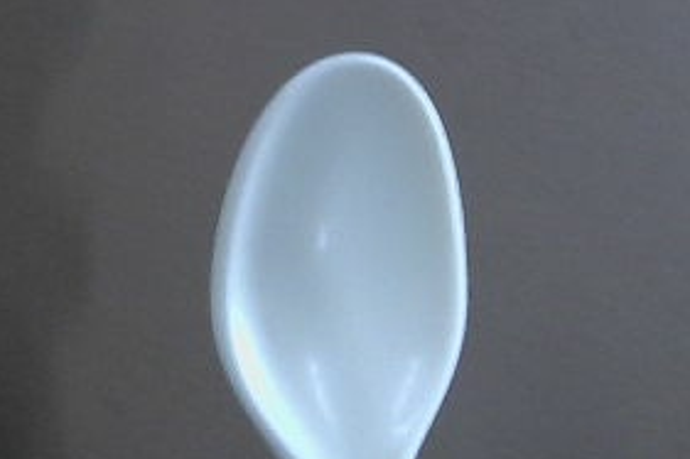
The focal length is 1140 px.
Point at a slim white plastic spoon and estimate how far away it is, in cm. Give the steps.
Location: (340, 276)
Endpoints: (219, 349), (457, 349)
Size in the image = 457 − 219 = 238 px
True size ≈ 3.3 cm
Distance = focal length × true size ÷ size in the image = 1140 × 3.3 ÷ 238 = 15.8 cm
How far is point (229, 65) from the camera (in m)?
0.23
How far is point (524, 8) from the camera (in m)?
0.24
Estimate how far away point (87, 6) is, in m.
0.22
